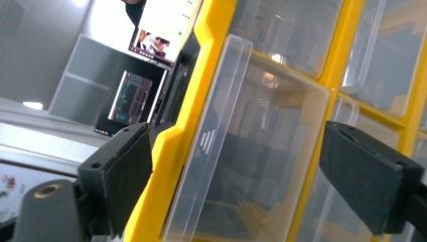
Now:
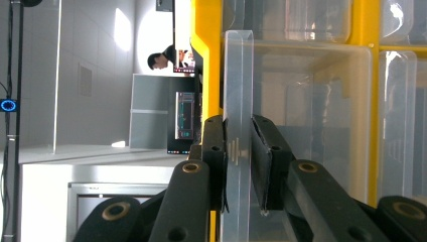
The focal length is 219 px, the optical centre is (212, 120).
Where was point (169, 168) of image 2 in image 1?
[92, 148]
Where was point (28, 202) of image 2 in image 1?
out of view
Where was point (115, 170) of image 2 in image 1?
[22, 134]
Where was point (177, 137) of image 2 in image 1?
[111, 118]
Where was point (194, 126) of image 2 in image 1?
[133, 112]
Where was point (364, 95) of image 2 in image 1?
[318, 127]
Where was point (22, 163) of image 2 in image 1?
out of view
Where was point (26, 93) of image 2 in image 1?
out of view
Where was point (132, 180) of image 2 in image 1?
[41, 150]
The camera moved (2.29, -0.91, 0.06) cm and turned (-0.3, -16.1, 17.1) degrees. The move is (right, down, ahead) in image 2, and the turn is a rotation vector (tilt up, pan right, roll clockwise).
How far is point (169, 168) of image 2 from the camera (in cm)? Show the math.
Same point in image 1: (92, 148)
Lens distortion: small
Corrected for the turn = (92, 148) rotated by (0.3, 16.1, -17.1) degrees = (174, 166)
Shift in x = 174 − 169 = 5 px, too small to triangulate
Depth by eye ≈ 123.2 cm
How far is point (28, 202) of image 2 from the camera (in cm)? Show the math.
Same point in image 1: out of view, so can't triangulate
Depth by eye ≈ 124.8 cm
